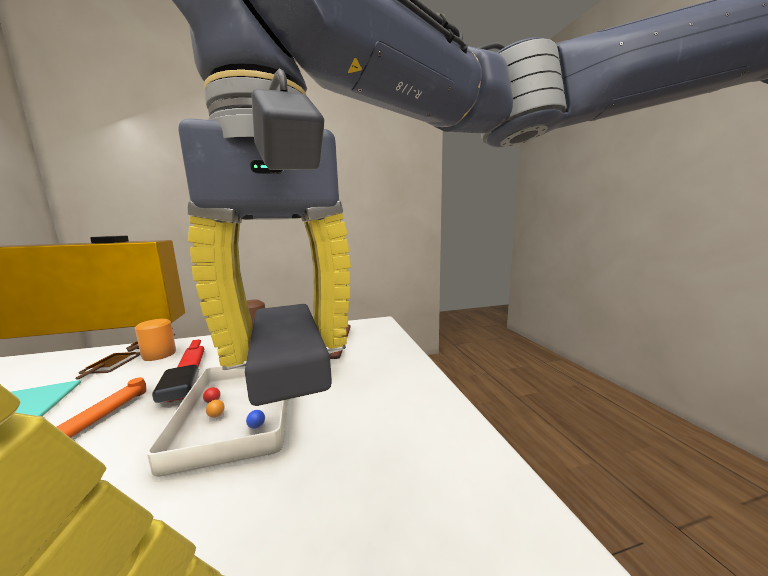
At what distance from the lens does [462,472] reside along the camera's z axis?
344 millimetres

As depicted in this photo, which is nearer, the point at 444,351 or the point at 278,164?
the point at 278,164

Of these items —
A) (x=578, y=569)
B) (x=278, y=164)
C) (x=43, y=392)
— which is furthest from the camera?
(x=43, y=392)

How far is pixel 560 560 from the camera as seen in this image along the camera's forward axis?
0.25 metres

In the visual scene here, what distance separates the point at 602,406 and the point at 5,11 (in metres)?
3.57

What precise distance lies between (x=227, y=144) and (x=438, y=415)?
0.43m

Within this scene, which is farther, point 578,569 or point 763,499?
point 763,499

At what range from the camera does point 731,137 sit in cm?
126.3

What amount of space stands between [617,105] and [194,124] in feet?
1.54

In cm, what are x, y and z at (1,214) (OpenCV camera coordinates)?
(-169.9, -32.6, 129.4)

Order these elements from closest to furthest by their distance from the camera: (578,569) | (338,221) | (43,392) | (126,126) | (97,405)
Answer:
(338,221)
(578,569)
(97,405)
(43,392)
(126,126)

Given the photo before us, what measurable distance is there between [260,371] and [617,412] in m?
2.03

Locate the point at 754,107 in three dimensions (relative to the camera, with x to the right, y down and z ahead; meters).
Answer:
(1.517, -0.739, 1.193)

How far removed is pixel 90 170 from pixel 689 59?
2296mm

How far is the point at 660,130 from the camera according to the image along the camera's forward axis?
4.952 ft

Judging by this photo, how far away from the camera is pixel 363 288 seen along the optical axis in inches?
81.25

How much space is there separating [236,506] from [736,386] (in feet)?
6.62

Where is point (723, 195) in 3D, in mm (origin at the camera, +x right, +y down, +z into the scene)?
(1516, -413, 1301)

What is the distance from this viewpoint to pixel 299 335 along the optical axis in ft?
0.69

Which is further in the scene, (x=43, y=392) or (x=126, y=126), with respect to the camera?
(x=126, y=126)

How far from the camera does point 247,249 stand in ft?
5.98

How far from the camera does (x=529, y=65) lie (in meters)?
0.34

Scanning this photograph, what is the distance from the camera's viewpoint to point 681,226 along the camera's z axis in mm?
1456
